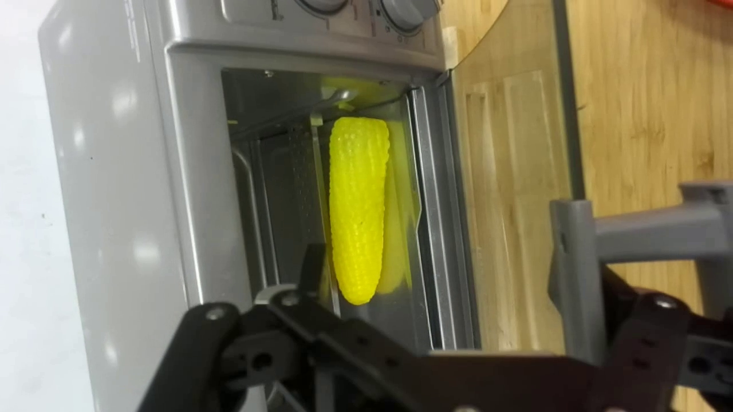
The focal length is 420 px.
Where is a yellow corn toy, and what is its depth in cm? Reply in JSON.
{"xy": [359, 135], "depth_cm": 32.5}
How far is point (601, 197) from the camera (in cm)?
29.8
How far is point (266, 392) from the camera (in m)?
0.22
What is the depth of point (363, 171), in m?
0.33
